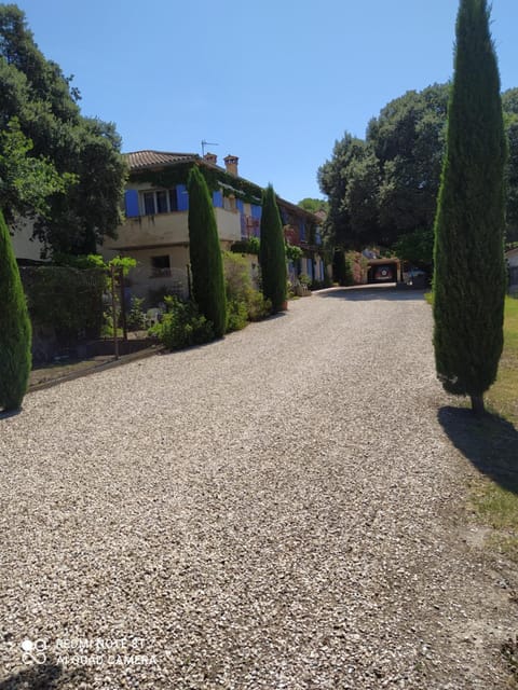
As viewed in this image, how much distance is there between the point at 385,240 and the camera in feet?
101

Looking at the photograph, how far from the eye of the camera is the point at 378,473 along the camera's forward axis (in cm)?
388

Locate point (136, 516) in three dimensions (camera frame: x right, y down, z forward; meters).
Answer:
(-0.86, 1.22, 3.29)

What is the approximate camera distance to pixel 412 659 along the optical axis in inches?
78.5

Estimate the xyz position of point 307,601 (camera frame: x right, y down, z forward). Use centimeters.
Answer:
(24, 130, 237)

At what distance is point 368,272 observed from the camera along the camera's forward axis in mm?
53188

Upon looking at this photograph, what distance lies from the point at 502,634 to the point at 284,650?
1.01m

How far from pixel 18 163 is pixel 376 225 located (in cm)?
2279

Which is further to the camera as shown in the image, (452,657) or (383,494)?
(383,494)

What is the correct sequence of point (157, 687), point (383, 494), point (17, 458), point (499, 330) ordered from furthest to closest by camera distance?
point (499, 330) > point (17, 458) > point (383, 494) > point (157, 687)

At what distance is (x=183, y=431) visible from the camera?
516 cm

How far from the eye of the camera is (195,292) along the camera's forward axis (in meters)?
12.9

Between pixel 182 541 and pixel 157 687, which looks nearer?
pixel 157 687

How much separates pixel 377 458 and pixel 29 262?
15.7m

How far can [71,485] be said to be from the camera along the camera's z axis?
3861 mm

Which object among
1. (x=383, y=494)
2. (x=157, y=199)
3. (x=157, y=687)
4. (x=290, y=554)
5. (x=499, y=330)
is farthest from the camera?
(x=157, y=199)

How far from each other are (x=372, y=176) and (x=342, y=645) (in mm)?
29333

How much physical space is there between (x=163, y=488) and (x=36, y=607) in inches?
55.6

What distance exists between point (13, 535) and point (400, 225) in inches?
1084

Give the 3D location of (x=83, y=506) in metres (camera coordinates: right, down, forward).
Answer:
(-1.31, 1.20, 3.48)

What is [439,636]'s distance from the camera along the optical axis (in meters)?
2.12

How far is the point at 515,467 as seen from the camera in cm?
405

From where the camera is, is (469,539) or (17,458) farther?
(17,458)
